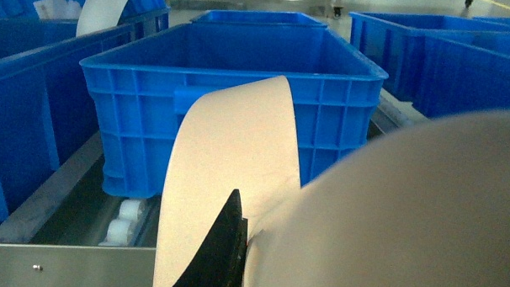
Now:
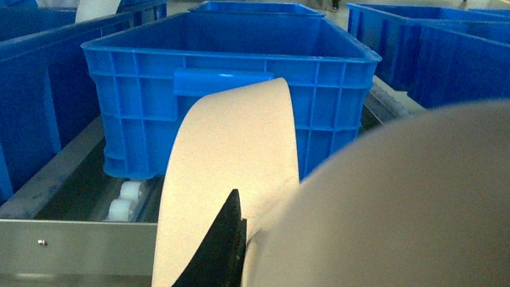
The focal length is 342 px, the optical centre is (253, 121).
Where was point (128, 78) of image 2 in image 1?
[127, 96]
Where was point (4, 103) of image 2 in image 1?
[1, 121]
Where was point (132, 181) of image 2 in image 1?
[131, 200]
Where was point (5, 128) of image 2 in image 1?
[1, 147]
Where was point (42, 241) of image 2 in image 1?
[37, 266]
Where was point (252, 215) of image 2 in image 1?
moved
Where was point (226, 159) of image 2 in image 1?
moved
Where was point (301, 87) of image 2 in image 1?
[305, 105]
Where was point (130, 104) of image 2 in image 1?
[129, 122]
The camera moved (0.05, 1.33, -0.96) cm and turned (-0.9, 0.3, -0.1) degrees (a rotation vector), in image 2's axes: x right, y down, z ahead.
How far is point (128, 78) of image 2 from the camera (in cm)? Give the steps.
Same point in image 1: (127, 96)
Lens distortion: small
Without the rotation = (127, 96) rotated by (0.9, -0.3, 0.1) degrees = (125, 90)
Parallax in y = 90 - 78 = 12 px
Pixels from centre = 90 - 121 = -31 px
Depth = (focal length × move down - pixels from centre × move ahead) / parallax = (342 × 1.33 - (-31) × (-0.96)) / 12 = (454.86 - 29.76) / 12 = 425.1 / 12 = 35.4 cm
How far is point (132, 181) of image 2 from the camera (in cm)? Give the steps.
Same point in image 1: (131, 200)
Lens distortion: small
Without the rotation = (131, 200) rotated by (0.9, -0.3, 0.1) degrees = (129, 194)
Parallax in y = 194 - 181 = 13 px
Pixels from centre = 194 - 121 = 73 px
Depth = (focal length × move down - pixels from centre × move ahead) / parallax = (342 × 1.33 - 73 × (-0.96)) / 13 = (454.86 - (-70.08)) / 13 = 524.94 / 13 = 40.4 cm
